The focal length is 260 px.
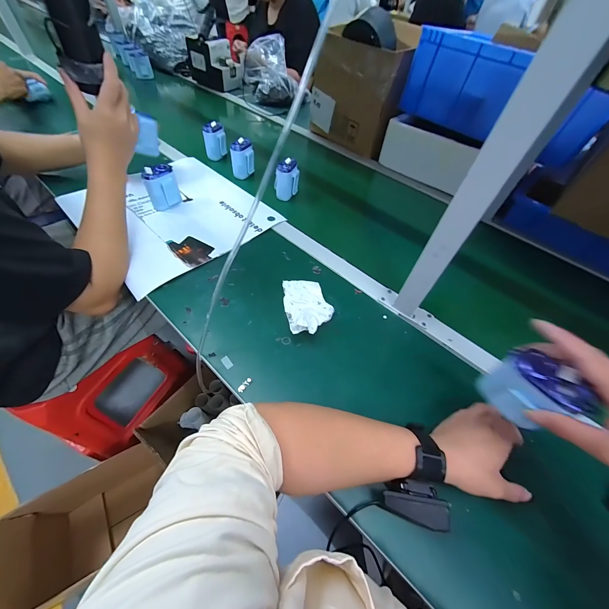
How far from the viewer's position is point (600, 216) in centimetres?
54.6

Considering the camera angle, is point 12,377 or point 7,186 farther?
point 7,186

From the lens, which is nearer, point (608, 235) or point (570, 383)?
point (570, 383)

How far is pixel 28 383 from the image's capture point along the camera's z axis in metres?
0.504

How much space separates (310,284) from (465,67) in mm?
662

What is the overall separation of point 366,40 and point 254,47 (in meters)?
0.654

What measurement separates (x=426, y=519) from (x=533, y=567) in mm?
150

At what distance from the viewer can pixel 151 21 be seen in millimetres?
1260

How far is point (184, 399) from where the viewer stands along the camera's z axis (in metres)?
0.831

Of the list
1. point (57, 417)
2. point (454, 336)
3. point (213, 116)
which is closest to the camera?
point (454, 336)

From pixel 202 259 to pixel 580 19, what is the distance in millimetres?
541

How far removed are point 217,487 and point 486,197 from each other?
39.1 centimetres

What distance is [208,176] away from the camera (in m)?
0.711

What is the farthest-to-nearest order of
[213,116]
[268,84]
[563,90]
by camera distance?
[213,116] → [268,84] → [563,90]

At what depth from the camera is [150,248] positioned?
1.788 ft

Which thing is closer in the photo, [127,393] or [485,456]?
[485,456]

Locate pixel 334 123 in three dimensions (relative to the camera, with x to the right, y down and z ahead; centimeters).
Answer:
(10.1, -59.9, 87.3)

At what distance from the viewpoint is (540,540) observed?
0.304 metres

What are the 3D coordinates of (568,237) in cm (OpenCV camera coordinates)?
(60.9, -15.4, 60.6)

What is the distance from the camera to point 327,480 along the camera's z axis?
0.923 feet

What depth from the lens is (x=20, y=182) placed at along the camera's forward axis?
2.930 ft

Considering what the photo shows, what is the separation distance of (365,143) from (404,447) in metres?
0.870

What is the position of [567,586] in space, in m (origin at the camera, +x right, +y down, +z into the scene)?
(0.282, 0.302, 0.282)
